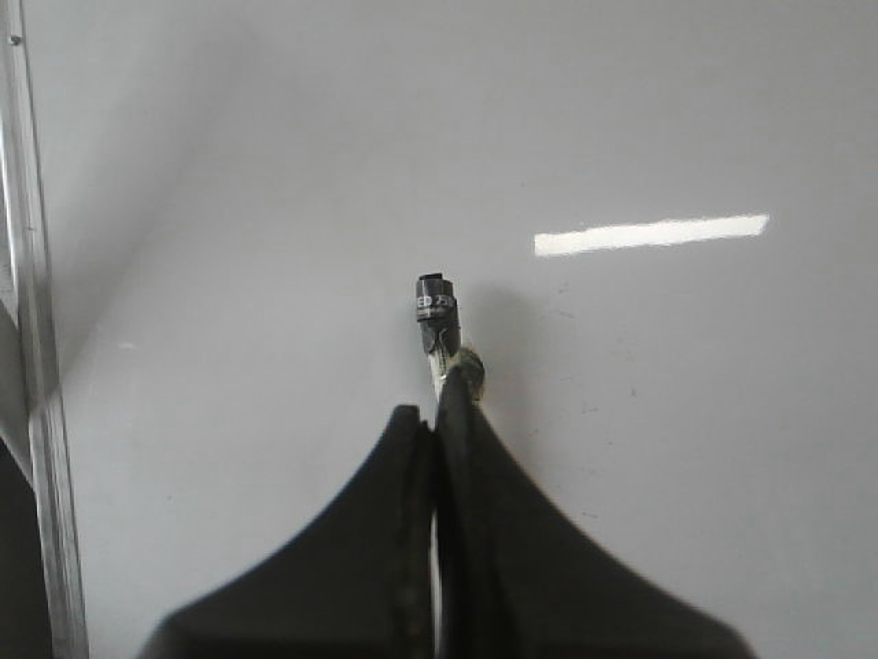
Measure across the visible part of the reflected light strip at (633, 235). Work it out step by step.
Actual size ≈ 12.2 cm
Opposite edges: (534, 245), (766, 223)
Apparent size = √((766 - 534)² + (245 - 223)²) = 233 px
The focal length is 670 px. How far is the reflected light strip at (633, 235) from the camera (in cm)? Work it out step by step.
Distance from the camera = focal length · actual size / apparent size = 670 · 12.2 / 233 = 35.1 cm
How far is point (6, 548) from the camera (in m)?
0.406
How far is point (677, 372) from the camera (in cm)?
36.4
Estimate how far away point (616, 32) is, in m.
0.368
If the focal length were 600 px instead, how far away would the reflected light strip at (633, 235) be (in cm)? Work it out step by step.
Distance from the camera = focal length · actual size / apparent size = 600 · 12.2 / 233 = 31.4 cm
